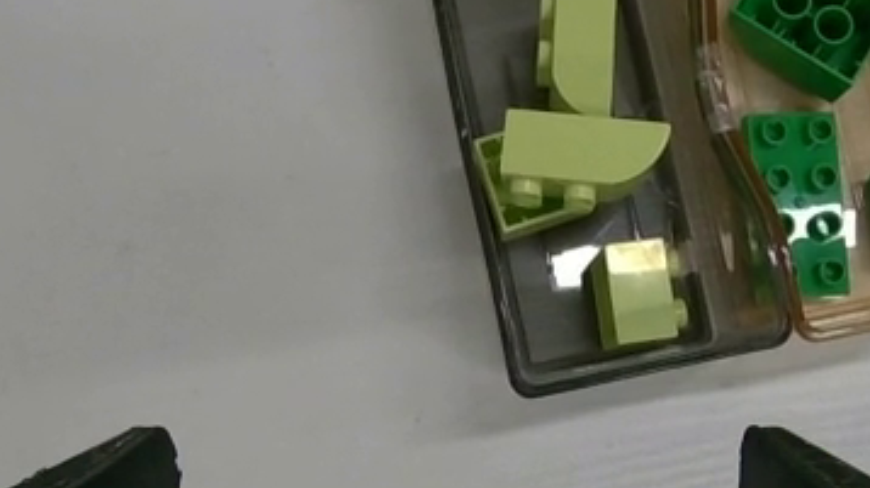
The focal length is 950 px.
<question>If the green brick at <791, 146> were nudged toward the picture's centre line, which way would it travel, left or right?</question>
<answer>left</answer>
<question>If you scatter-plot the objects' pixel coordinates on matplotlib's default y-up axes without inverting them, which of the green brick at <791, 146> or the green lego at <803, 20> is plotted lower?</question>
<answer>the green lego</answer>
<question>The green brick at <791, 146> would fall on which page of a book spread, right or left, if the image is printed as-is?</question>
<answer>right</answer>
